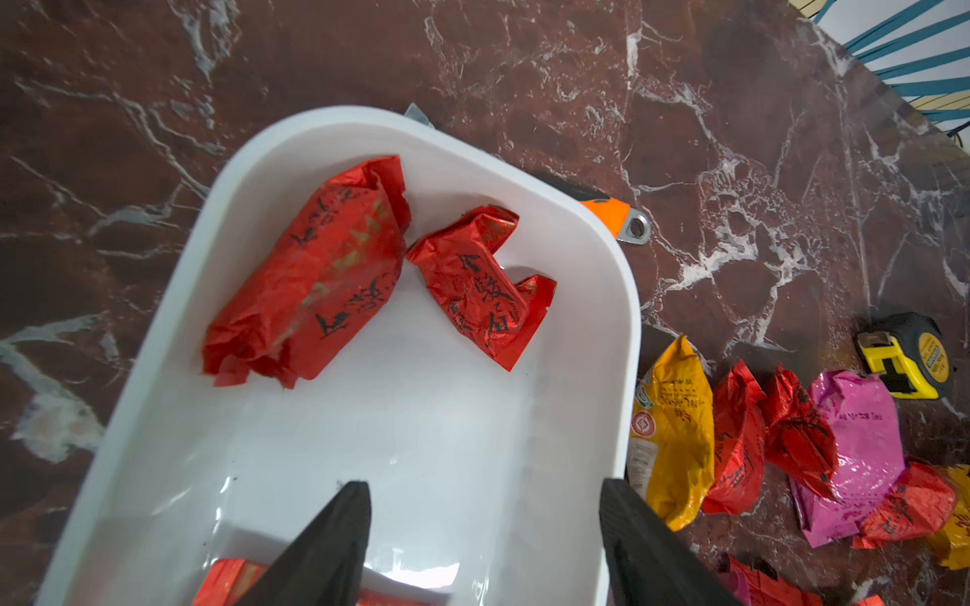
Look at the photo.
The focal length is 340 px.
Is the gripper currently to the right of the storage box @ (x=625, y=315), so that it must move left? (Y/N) N
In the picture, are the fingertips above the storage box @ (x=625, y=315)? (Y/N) N
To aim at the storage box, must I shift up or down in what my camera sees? Up
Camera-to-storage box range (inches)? 6.0 inches
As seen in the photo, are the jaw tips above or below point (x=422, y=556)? Above
